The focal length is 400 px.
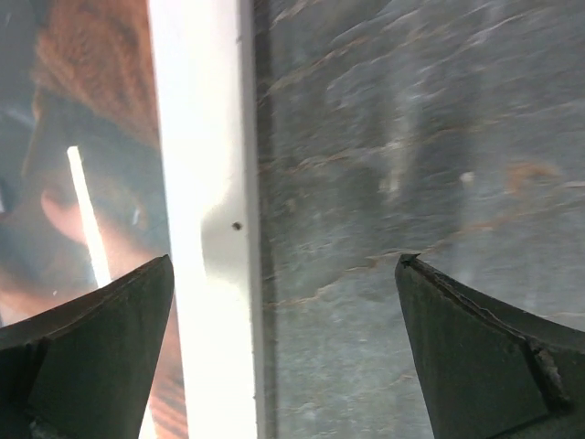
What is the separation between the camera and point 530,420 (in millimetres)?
69

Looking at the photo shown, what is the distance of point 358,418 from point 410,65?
165 millimetres

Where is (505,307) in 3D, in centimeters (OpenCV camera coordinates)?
(5.1, 2.1, 9.4)

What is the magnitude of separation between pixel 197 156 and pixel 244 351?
0.09 metres

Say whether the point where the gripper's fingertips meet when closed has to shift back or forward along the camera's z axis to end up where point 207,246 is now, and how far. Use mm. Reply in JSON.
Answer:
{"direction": "forward", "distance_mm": 24}

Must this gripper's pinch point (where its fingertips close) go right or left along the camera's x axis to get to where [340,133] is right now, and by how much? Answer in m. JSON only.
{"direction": "right", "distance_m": 0.022}

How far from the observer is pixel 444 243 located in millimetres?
167

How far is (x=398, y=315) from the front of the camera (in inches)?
7.04

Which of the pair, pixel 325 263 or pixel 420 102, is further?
pixel 325 263

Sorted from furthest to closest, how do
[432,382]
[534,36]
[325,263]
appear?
[325,263], [534,36], [432,382]

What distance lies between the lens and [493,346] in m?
0.08

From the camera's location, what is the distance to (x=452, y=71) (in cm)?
14.8

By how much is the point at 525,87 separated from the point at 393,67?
4.9 cm

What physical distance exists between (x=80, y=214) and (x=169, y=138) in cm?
5.9

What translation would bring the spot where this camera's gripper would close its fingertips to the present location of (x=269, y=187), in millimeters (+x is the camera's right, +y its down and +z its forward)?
(-7, -31, 21)

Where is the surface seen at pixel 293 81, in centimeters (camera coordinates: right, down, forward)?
(0.0, -5.5, 15.7)

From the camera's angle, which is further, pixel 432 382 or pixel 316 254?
pixel 316 254

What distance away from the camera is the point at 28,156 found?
178 millimetres

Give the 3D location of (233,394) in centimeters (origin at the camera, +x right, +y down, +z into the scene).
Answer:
(-2.9, 8.7, 19.6)

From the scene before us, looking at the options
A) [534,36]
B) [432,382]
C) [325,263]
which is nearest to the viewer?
[432,382]

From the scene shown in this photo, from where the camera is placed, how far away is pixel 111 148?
0.568 ft

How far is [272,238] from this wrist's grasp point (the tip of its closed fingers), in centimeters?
3.0

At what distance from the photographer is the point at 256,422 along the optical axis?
0.661ft

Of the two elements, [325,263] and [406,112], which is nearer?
[406,112]

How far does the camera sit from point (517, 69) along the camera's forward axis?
145mm

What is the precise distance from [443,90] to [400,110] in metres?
0.02

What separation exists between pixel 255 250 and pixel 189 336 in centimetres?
5.4
